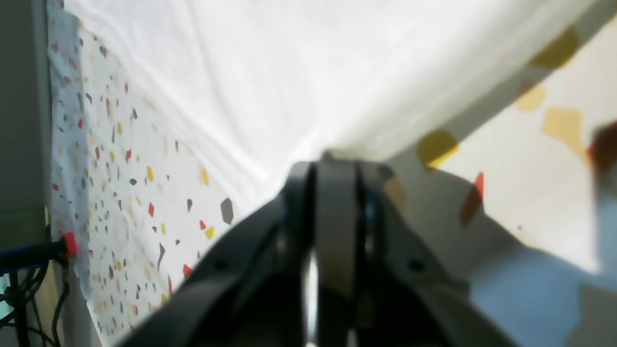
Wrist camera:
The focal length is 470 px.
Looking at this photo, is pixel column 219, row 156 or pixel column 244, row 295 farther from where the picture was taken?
pixel column 219, row 156
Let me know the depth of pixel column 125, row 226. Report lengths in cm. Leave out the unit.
38.8
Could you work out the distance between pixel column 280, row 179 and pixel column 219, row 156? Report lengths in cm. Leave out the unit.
5.5
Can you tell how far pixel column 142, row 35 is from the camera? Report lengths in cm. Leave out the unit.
30.3
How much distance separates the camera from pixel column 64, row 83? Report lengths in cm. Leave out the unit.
51.6
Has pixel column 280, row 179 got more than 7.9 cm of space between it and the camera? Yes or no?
yes
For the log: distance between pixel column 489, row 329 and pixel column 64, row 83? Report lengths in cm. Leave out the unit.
54.1
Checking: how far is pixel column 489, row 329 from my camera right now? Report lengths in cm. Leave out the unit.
7.0
